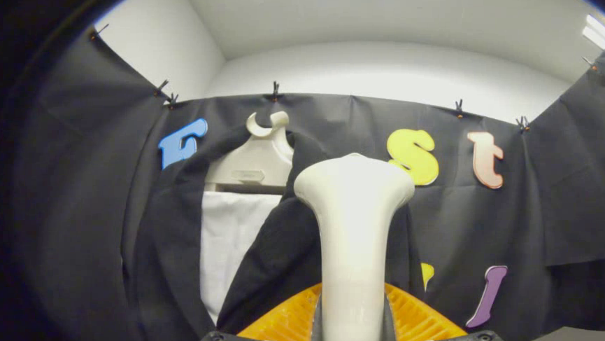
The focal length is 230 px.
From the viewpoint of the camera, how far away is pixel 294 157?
0.293 meters

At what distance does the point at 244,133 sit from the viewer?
33.0 centimetres

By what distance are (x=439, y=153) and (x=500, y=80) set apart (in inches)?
44.17

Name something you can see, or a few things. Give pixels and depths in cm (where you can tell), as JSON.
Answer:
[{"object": "black cloth wall", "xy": [587, 206]}, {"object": "steamer", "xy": [352, 276], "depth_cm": 10.3}, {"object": "cream hanger", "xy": [259, 154]}, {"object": "dark jacket", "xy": [182, 247], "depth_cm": 21.9}]

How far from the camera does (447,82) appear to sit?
118.5 cm

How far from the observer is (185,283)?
0.190 metres

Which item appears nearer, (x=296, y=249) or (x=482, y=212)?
(x=296, y=249)

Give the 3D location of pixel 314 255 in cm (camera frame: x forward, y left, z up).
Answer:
(21.3, -0.9, -9.7)

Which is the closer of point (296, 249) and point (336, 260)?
point (336, 260)

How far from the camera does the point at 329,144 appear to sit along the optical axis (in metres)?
0.792

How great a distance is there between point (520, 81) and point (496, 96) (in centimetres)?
43.3

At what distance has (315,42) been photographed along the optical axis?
1.713 meters

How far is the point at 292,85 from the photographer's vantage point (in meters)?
1.516

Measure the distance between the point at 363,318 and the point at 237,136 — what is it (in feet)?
1.006

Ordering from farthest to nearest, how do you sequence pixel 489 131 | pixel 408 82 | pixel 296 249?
pixel 408 82
pixel 489 131
pixel 296 249

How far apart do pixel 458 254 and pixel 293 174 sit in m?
0.651

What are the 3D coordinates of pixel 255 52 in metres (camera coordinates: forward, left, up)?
(1.880, 0.536, 1.322)

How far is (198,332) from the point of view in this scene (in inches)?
6.04
